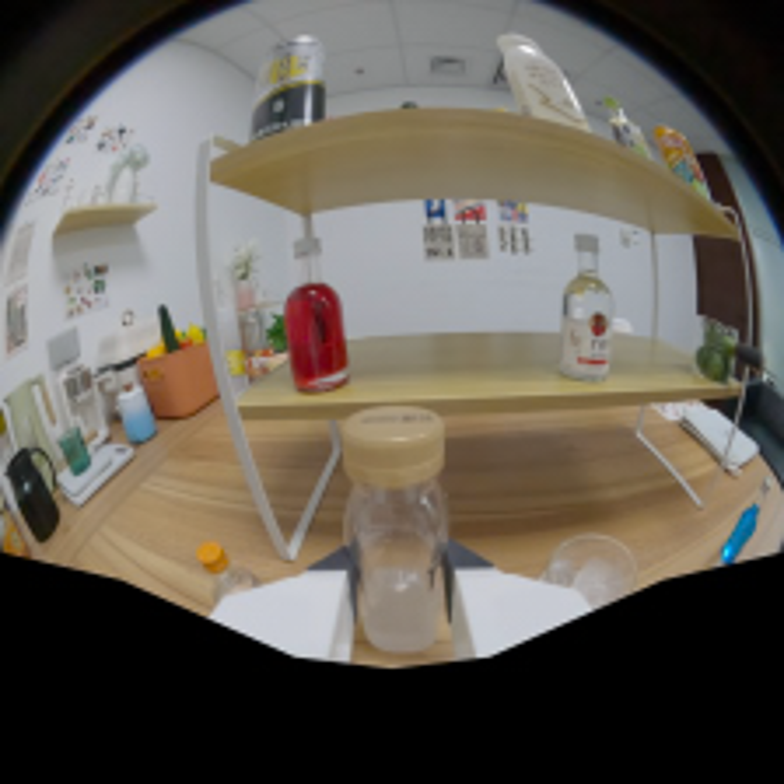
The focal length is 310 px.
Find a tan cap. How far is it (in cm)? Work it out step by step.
Position in the image: (386, 446)
Edge pixels: (344, 448), (442, 448)
Size in pixels = 442 - 344 = 98 px
Actual size ≈ 2.9 cm
Distance from the camera = focal length × actual size / size in pixels = 310 × 2.9 / 98 = 9.2 cm
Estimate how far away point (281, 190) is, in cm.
20.5
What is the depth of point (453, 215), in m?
1.677
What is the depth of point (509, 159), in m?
0.158
